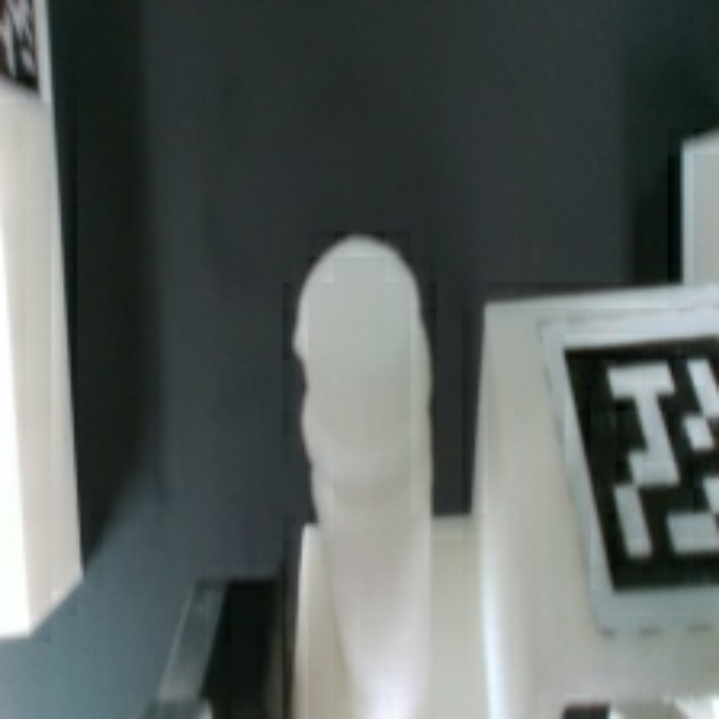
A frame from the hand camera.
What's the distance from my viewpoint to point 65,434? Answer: 19.0 centimetres
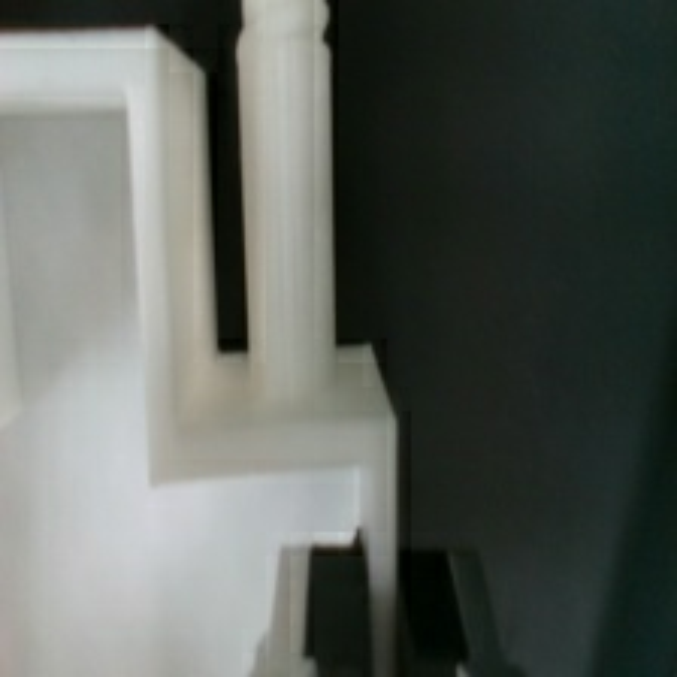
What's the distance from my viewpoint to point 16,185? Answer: 10.0 centimetres
